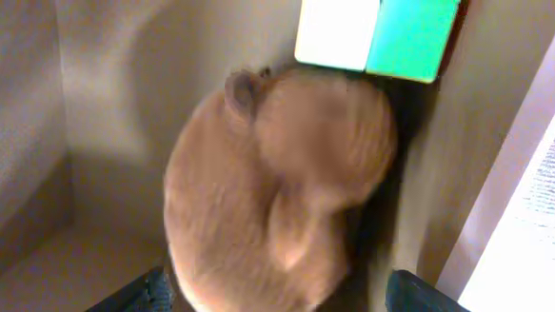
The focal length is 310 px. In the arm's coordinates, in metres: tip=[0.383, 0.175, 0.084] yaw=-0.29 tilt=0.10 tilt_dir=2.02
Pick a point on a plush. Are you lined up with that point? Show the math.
Plush: at (277, 191)
Spot straight below the gripper: (285, 254)
Error right in the picture: about -0.004 m
Error up in the picture: about 0.021 m
Picture right, in the arm's axes = (cos(yaw), sin(yaw)) = (cos(-0.29), sin(-0.29)) = (0.958, -0.286)
Picture up, in the arm's axes = (-sin(yaw), cos(yaw)) = (0.286, 0.958)
Move = error right * picture right + error up * picture up = -0.004 * (0.958, -0.286) + 0.021 * (0.286, 0.958) = (0.002, 0.021) m
New position = tip + move = (0.383, 0.175) + (0.002, 0.021) = (0.385, 0.196) m
Length of the move = sqrt(0.002^2 + 0.021^2) = 0.021 m
Lined up (within 0.02 m)? 0.021 >= 0.02, so no
